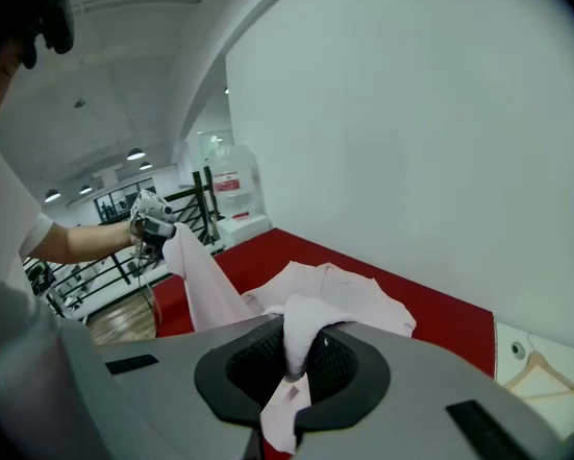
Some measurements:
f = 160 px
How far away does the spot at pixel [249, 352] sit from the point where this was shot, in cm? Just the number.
6.1
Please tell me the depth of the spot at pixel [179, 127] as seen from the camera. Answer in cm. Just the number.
246.1
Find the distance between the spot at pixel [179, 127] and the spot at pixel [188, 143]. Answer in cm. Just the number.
99.0
